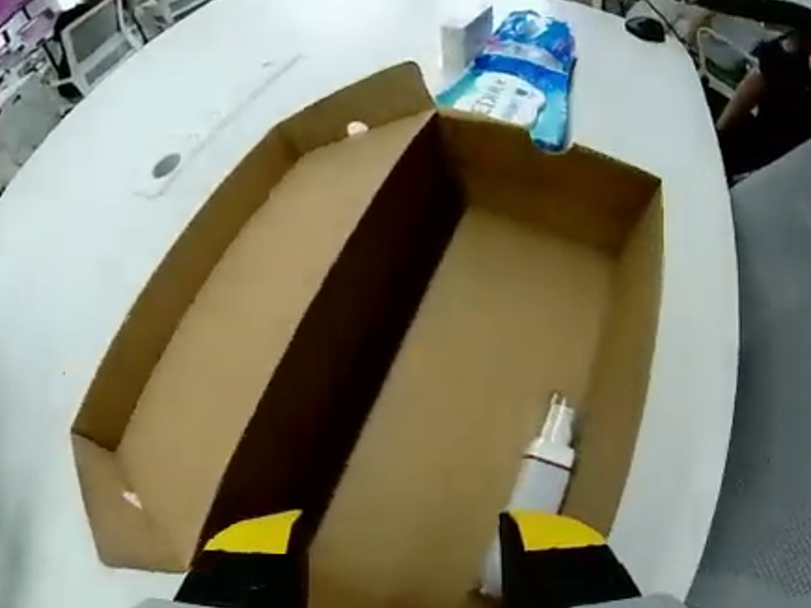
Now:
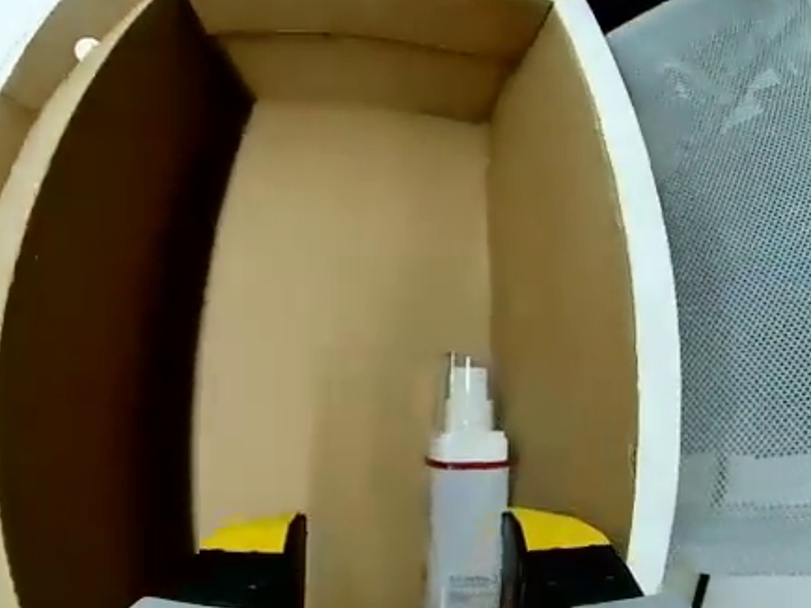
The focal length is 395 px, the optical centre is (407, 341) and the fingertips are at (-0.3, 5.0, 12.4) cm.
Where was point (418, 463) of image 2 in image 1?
[517, 456]
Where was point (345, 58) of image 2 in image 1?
[530, 195]
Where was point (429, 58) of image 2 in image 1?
[581, 205]
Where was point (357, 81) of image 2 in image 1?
[535, 211]
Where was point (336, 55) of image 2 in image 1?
[524, 191]
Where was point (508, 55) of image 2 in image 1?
[630, 214]
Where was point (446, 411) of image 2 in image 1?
[544, 427]
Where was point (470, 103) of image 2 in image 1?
[606, 242]
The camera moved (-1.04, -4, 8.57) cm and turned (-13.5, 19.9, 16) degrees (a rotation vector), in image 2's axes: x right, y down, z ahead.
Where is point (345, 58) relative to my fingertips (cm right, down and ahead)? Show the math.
Same point in image 1: (530, 195)
Lens distortion: too large to triangulate
Depth ≈ 14.4 cm
Right of the camera ≈ -2.8 cm
Down from the camera ≈ -12.8 cm
From the fingertips = (right, down, depth) - fingertips = (-2.8, -12.8, 14.4) - (-0.3, 5.0, 12.4) = (-2.5, -17.8, 2.0) cm
Would the fingertips close on that exact spot? no
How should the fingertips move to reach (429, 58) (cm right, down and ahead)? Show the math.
Same point in image 1: (581, 205)
Lens distortion: too large to triangulate
Depth ≈ 14.4 cm
Right of the camera ≈ 1.0 cm
Down from the camera ≈ -12.7 cm
From the fingertips = (right, down, depth) - fingertips = (1.0, -12.7, 14.4) - (-0.3, 5.0, 12.4) = (1.3, -17.7, 2.0) cm
Would the fingertips close on that exact spot? no
